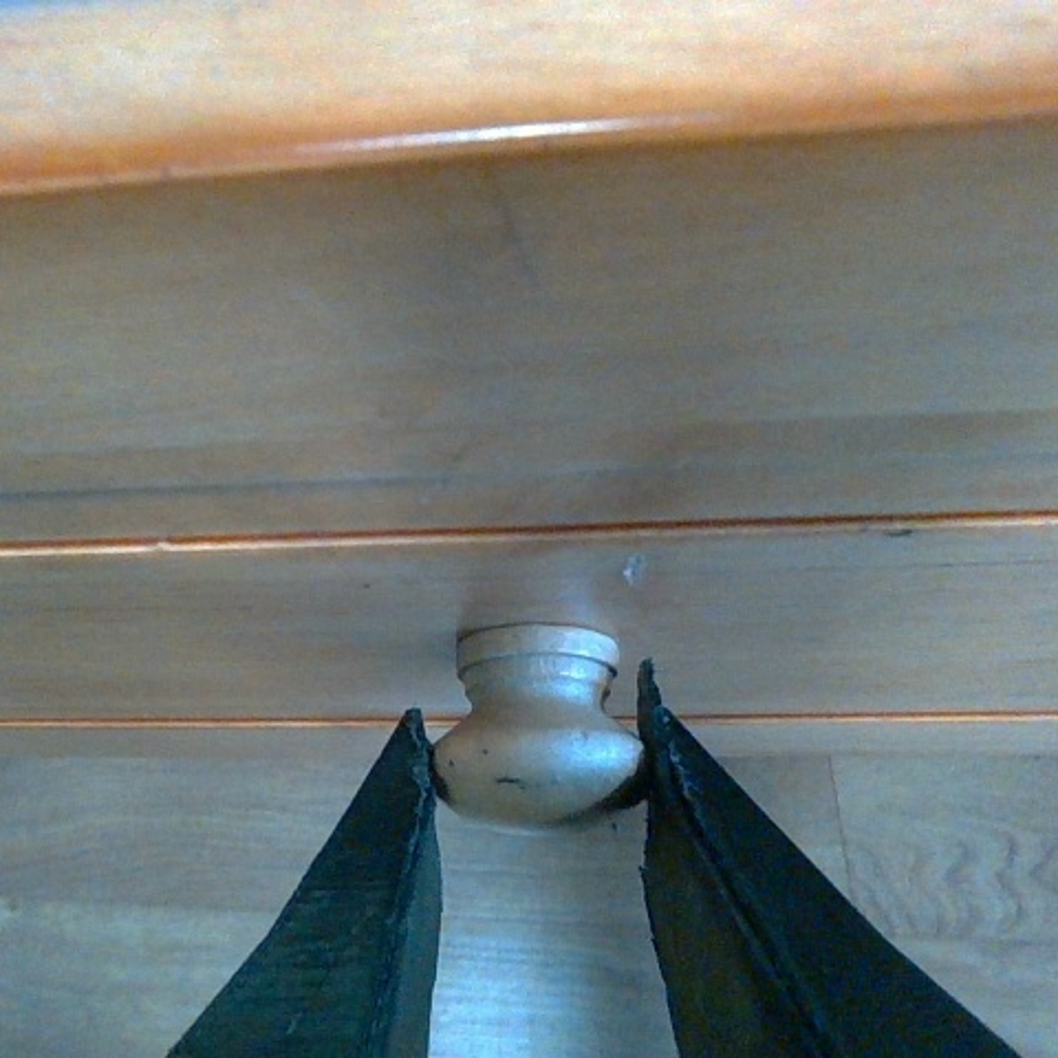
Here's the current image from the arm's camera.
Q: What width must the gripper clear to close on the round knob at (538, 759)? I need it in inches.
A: 0.6in.
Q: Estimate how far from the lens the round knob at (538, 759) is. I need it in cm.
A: 8.5cm.
